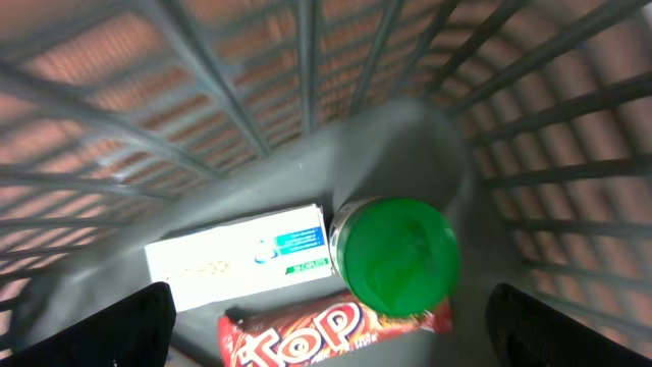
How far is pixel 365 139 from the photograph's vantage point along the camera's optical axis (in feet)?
0.85

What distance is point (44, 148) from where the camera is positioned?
0.10 metres

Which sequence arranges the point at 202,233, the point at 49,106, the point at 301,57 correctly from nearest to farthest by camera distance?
the point at 49,106 → the point at 301,57 → the point at 202,233

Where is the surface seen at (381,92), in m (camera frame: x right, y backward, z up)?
(0.035, -0.219, 0.060)

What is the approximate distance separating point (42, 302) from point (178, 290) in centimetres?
9.9

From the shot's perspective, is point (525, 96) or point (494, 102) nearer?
point (525, 96)

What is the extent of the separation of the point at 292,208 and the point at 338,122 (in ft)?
0.24

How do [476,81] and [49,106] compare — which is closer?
[49,106]

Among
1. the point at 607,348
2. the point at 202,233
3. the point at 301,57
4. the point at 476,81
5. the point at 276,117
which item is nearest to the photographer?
the point at 607,348

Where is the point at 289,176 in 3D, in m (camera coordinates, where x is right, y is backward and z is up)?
(-0.030, -0.255, 0.005)

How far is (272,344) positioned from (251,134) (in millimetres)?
152

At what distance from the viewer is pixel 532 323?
0.07 m

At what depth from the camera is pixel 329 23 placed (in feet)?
0.34

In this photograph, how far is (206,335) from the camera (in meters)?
0.25

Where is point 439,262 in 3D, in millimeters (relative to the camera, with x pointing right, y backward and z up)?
(61, -181, -43)

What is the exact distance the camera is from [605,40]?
13.4 centimetres

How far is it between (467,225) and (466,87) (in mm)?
111

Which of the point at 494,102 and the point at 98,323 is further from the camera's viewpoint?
the point at 494,102

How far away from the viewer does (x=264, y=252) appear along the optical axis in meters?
0.24

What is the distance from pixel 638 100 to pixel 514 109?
6.5 cm

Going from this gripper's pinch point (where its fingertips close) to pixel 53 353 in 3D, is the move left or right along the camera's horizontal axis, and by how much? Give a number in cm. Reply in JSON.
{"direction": "left", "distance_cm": 5.0}

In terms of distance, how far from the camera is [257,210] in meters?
0.25

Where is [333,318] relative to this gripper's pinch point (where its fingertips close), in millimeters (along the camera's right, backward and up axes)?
(5, -143, -64)

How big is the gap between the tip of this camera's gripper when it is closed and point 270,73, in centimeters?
7.9

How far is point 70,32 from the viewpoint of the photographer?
0.204 feet

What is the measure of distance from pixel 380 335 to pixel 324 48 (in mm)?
211

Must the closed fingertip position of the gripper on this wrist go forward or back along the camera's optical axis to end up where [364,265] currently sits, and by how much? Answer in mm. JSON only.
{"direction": "forward", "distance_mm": 84}
